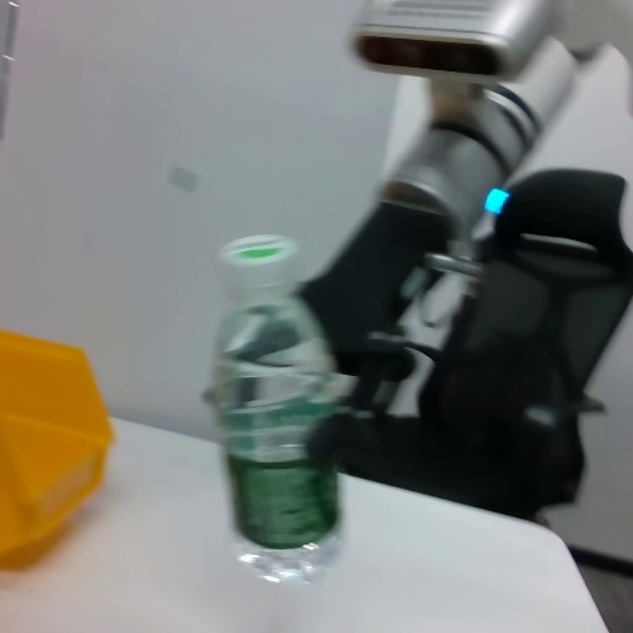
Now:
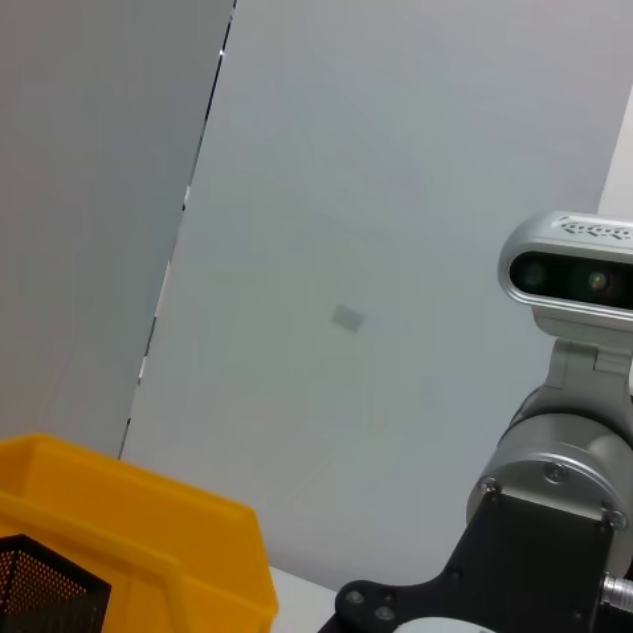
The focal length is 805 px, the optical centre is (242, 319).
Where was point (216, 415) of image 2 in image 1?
[64, 285]
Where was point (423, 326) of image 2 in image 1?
[254, 182]
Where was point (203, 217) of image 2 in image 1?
[30, 86]
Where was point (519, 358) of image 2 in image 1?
[343, 206]
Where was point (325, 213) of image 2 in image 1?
[152, 76]
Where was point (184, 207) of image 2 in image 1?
[10, 76]
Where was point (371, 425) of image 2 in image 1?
[213, 282]
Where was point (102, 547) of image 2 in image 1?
out of view
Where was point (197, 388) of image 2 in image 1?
[43, 261]
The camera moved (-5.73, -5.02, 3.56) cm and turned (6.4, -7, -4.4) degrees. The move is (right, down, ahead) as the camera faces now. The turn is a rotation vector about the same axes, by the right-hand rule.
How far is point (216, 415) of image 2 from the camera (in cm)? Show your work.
In image 1: (64, 285)
Lens distortion: small
With the camera's turn undone = (64, 285) rotated by (-6.4, 7, 4.4) degrees = (164, 365)
Disparity in x = 164 - 216 = -52 px
Pixels from centre = 164 - 242 = -78 px
Depth = (focal length × move right - pixels from centre × move ahead) / disparity = (805 × (-5.73) - (-78) × 3.56) / (-52) = (-4612.65 - (-277.68)) / (-52) = -4334.97 / (-52) = 83.4 cm
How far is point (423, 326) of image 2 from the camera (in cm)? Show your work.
In image 1: (254, 182)
Lens distortion: small
With the camera's turn undone = (254, 182) rotated by (-6.4, 7, 4.4) degrees = (359, 277)
Disparity in x = 359 - 423 = -64 px
Pixels from centre = 359 - 242 = 117 px
Depth = (focal length × move right - pixels from centre × move ahead) / disparity = (805 × (-5.73) - 117 × 3.56) / (-64) = (-4612.65 - 416.52) / (-64) = -5029.17 / (-64) = 78.6 cm
